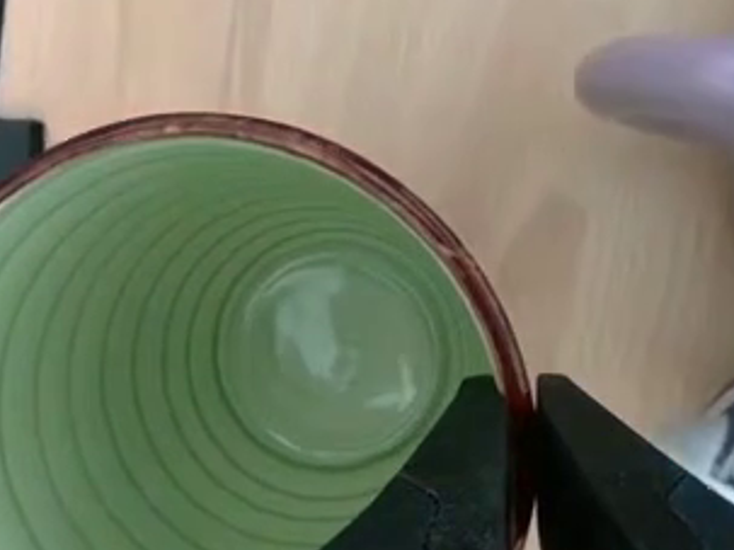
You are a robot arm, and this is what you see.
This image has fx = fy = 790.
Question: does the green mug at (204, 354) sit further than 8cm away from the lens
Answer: Yep.

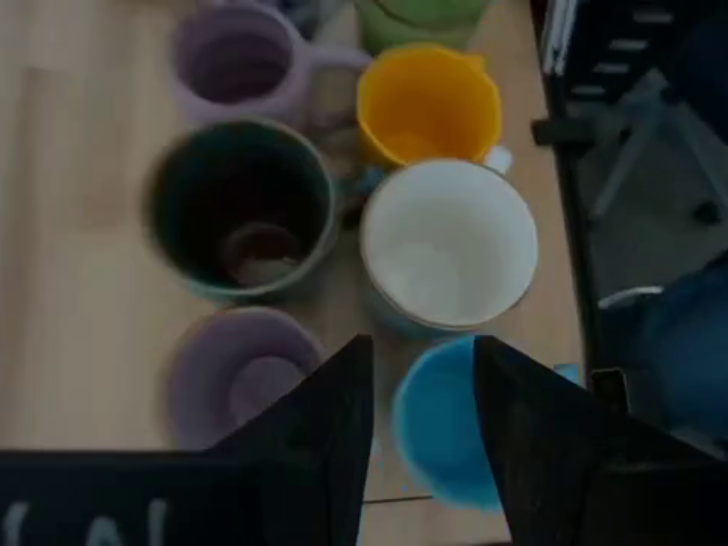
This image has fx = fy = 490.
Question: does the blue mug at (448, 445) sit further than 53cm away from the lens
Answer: Nope.

